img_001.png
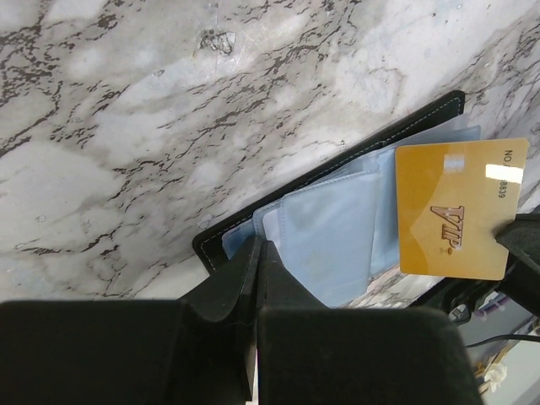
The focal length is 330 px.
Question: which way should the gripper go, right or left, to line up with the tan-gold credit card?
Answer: right

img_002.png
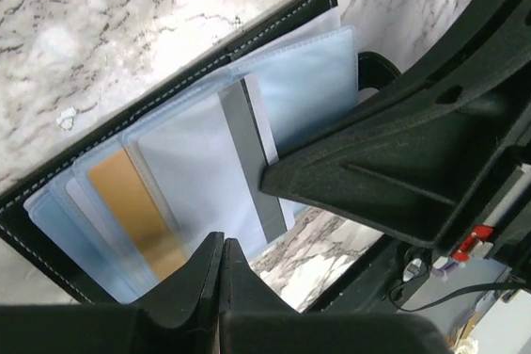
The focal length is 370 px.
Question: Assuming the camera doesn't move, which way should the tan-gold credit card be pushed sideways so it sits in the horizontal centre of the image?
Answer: right

